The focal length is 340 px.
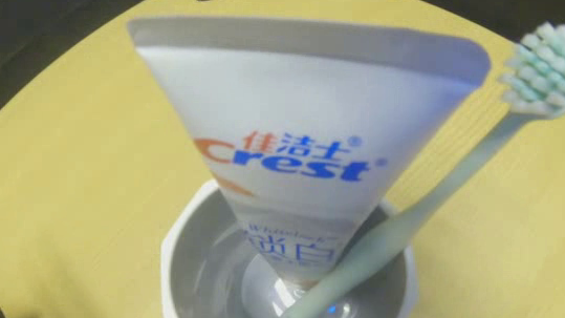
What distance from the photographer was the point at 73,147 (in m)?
0.324

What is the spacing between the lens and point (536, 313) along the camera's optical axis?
0.156 m

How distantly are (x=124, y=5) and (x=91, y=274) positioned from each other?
0.863m

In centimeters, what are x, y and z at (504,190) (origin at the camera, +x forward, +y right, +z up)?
(21.6, 16.9, -2.0)

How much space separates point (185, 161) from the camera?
288 millimetres

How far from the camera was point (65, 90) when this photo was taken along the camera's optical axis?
396 millimetres

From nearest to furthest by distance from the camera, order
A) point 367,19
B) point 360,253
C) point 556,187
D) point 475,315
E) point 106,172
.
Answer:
point 360,253 → point 475,315 → point 556,187 → point 106,172 → point 367,19

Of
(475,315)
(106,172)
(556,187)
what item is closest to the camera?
(475,315)

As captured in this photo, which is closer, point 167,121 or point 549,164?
point 549,164

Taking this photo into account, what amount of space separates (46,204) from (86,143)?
8.5 cm

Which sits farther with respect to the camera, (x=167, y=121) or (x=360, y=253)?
(x=167, y=121)

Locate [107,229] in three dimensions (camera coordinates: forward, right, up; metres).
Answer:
(0.260, -0.154, -0.062)

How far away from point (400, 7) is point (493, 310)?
396 millimetres

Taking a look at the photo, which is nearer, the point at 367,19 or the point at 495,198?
the point at 495,198

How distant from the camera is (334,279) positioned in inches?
3.80

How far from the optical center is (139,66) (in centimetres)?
38.9

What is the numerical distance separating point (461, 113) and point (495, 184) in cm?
8.1

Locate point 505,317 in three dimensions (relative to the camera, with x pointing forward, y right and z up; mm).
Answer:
(162, 148, -111)

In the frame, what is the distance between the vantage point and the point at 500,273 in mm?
181

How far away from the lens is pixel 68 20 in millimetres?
752

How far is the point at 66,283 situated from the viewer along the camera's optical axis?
234 mm

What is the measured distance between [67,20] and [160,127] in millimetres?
799

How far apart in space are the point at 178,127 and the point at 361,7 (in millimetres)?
279
